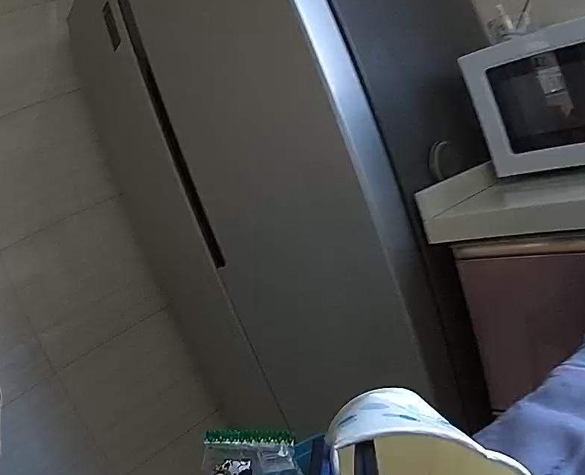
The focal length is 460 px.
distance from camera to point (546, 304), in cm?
59.3 cm.
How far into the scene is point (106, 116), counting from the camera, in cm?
127.4 cm.
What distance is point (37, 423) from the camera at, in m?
1.138 m.
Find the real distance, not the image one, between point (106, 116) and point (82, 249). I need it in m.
0.410 m.
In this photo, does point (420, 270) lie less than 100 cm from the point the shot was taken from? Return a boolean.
True
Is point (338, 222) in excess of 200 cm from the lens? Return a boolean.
False
